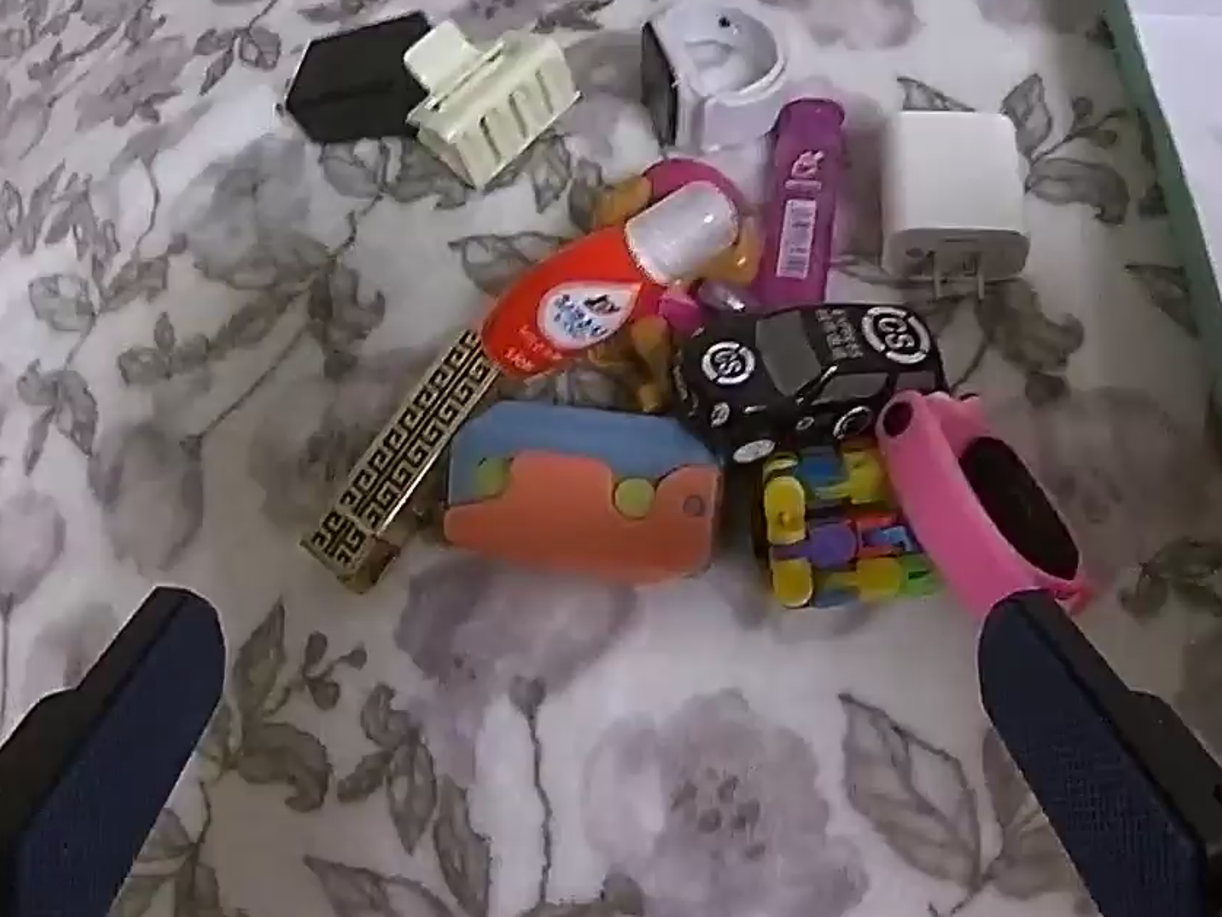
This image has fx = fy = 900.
(1) If the purple tube seen at (805, 143) had to go to where the white charger seen at (951, 171) is, what would the move be in the camera's left/right, up/down and forward/back directions? In centimetres, please. Use signs: + is right and up and forward. Format: JSON
Solution: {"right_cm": 3.4, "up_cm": -1.4, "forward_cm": -3.5}
(2) Left or right: in which direction does the black toy car need to move to be horizontally centred, with the camera kept still? Format: JSON
Solution: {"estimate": "left"}
(3) Check this for me: is the black toy car narrower than 6 cm? Format: JSON
Solution: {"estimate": true}
(4) With the black toy car as the fixed target, is the white charger moved down or up in the image? Format: JSON
Solution: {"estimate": "down"}
